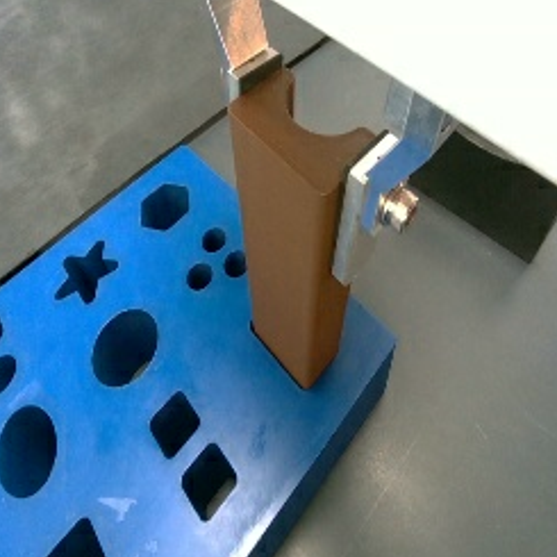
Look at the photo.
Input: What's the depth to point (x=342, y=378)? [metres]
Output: 0.202 metres
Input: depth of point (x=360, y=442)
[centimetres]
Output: 23.3 centimetres
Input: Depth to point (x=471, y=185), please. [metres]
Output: 0.296 metres
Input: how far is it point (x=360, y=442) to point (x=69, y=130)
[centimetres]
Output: 34.7 centimetres
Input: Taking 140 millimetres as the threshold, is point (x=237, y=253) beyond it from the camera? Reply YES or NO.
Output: YES
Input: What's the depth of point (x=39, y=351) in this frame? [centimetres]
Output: 23.1 centimetres
